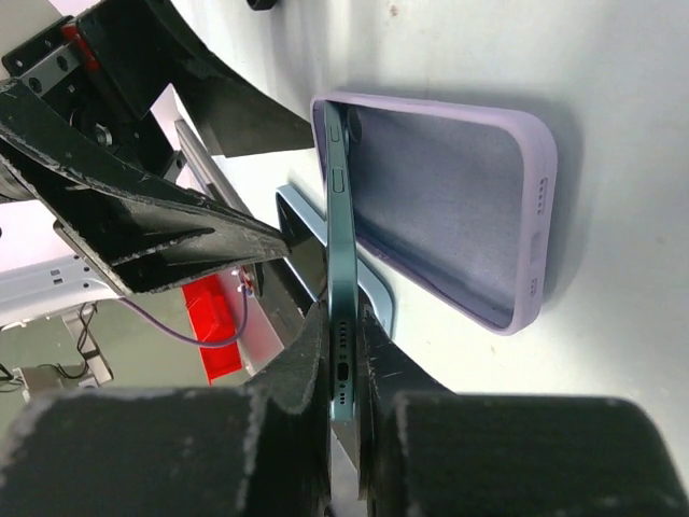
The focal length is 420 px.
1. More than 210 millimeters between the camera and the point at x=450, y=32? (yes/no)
no
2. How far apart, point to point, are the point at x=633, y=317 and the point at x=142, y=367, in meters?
approx. 2.17 meters
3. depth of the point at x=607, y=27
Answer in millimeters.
approx. 101 millimeters
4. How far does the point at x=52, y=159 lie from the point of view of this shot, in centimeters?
approx. 15 centimeters
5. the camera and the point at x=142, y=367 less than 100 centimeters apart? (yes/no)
no
